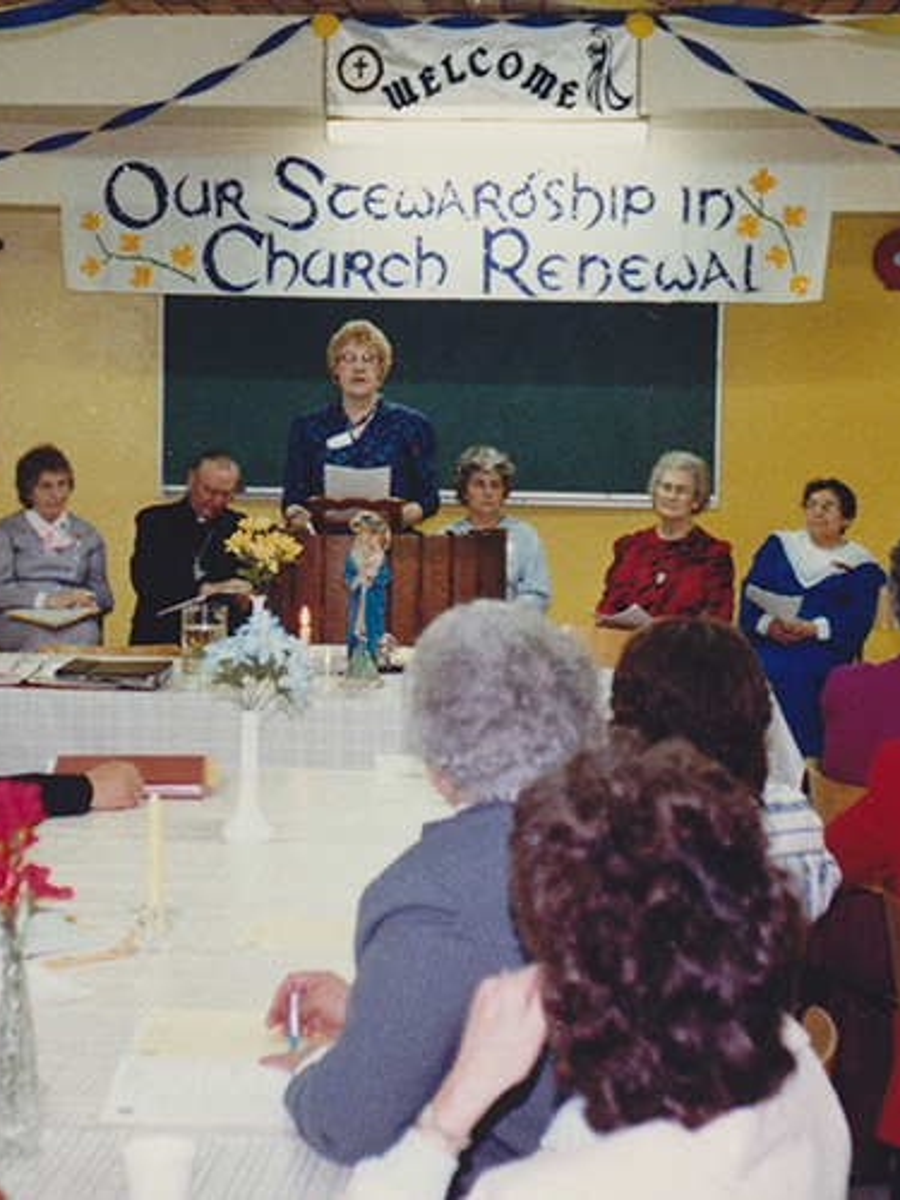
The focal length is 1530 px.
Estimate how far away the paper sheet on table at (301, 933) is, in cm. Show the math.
Edge pixels: (241, 932), (353, 936)
True size ≈ 17.2 cm
Size in pixels = √((353 − 241)² + (936 − 932)²) = 112 px
Distance from the camera = focal length × true size ÷ size in pixels = 1530 × 17.2 ÷ 112 = 235.0 cm
